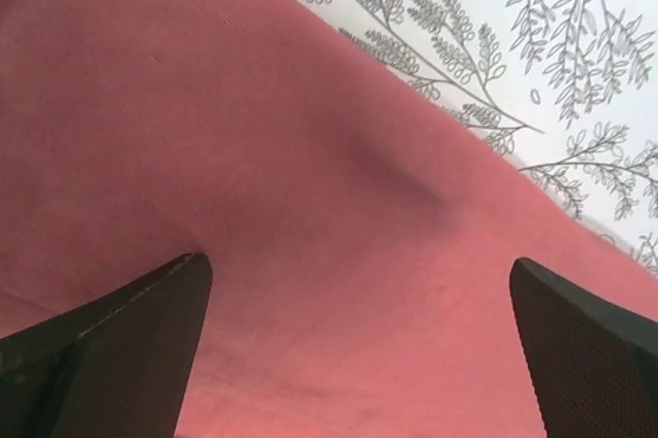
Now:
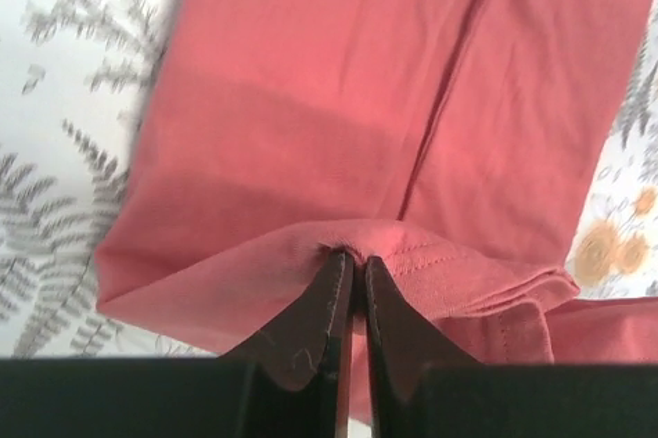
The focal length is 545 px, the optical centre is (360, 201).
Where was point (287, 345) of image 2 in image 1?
on the gripper
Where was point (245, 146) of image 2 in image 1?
out of view
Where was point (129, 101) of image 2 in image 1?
out of view
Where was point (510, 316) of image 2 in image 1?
out of view
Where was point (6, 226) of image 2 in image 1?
out of view
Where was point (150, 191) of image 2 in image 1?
out of view
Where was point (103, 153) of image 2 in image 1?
out of view
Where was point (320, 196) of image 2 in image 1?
out of view
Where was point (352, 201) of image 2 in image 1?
out of view
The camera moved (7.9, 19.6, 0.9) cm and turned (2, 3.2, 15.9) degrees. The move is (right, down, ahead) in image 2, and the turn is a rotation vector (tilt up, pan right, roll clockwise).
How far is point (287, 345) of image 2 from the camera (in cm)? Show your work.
Match in image 1: it moves with the camera, so can't triangulate
Estimated depth: about 8.4 cm
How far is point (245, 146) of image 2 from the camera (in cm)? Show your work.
Match in image 1: out of view, so can't triangulate
Estimated depth: about 22.0 cm
